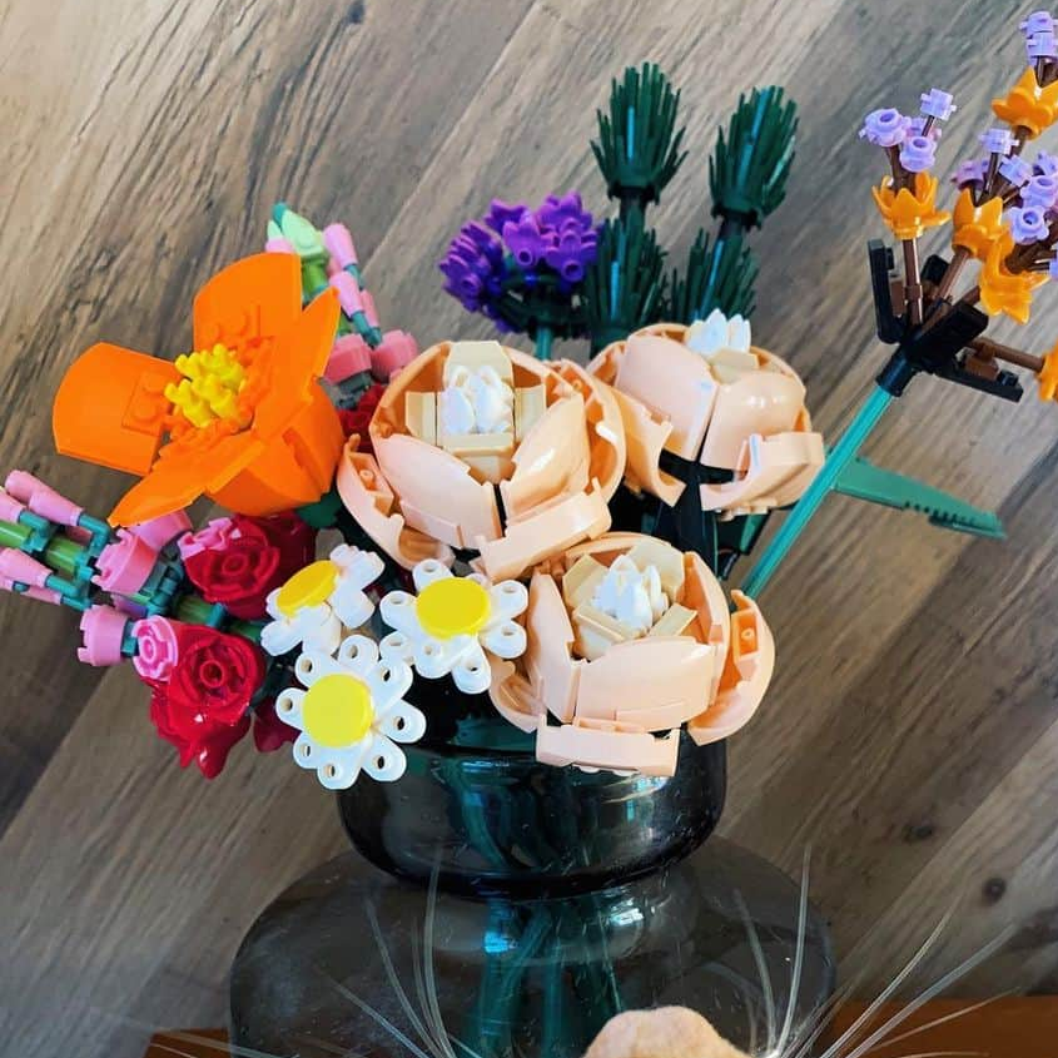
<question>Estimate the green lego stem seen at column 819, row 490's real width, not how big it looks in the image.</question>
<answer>6 millimetres</answer>
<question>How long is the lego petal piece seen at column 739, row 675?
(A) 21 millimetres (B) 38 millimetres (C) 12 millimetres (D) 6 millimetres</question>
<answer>(B)</answer>
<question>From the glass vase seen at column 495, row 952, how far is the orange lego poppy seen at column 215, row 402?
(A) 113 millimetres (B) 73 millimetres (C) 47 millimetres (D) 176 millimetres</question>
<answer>(D)</answer>
